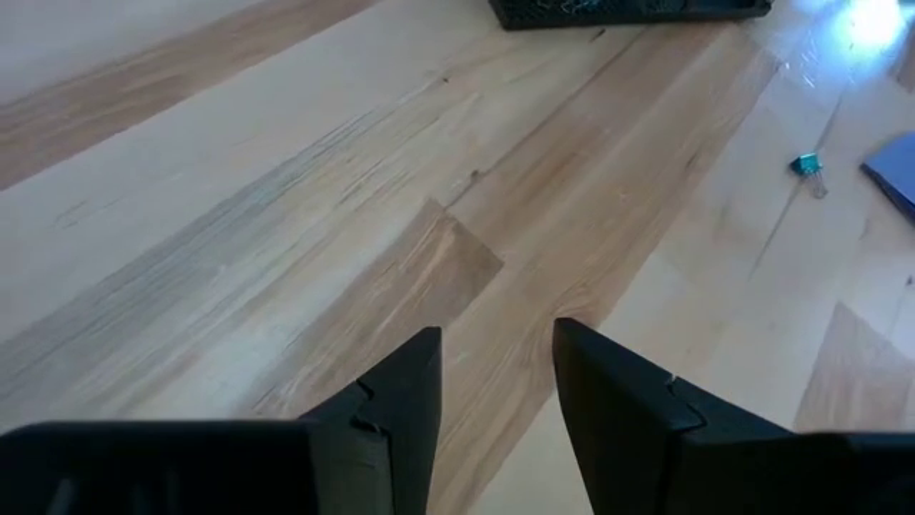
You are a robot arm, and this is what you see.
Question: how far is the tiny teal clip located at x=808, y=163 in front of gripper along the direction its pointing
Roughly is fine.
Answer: 6 inches

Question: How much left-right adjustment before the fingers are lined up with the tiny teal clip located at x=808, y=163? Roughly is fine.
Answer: Right 7 inches

